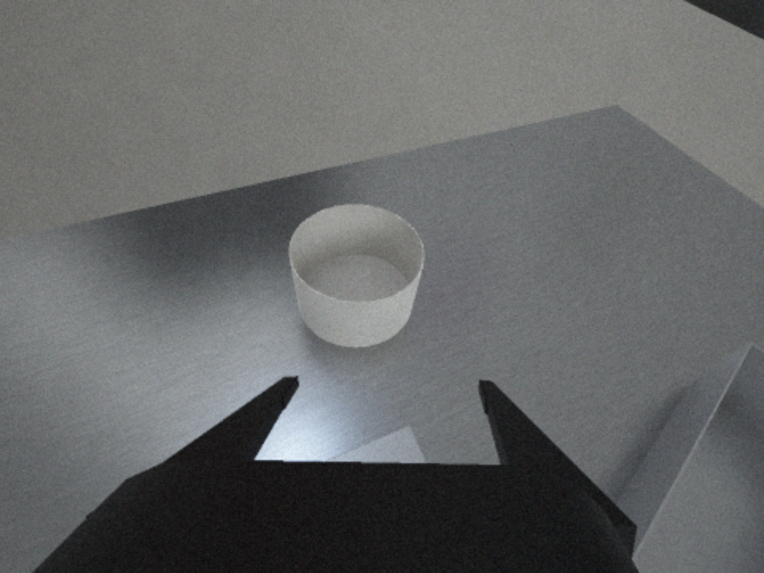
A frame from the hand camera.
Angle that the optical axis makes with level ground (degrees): 52
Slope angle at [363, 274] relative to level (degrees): 0
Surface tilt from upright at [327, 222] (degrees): 1
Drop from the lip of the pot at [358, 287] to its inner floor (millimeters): 75
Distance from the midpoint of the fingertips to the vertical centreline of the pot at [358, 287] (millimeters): 214
